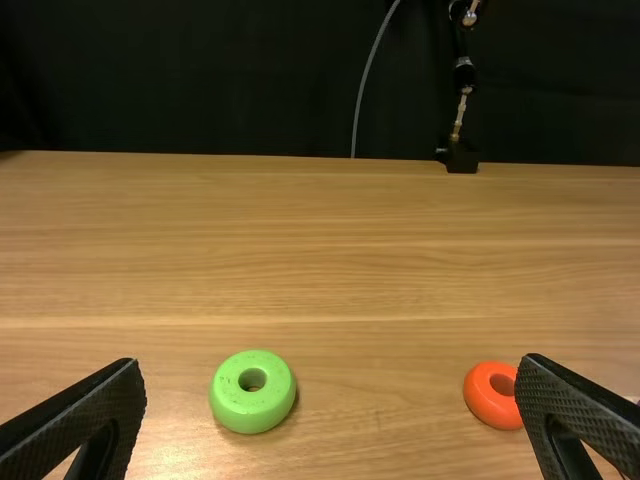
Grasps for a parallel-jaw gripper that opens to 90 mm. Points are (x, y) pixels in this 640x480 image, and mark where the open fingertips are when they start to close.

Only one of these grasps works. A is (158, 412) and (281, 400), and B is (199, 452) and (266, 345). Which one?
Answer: B

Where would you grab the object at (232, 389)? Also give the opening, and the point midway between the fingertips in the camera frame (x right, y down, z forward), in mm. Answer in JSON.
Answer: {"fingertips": [[192, 405], [311, 391]], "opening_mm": 73, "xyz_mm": [-43, 100, 242]}

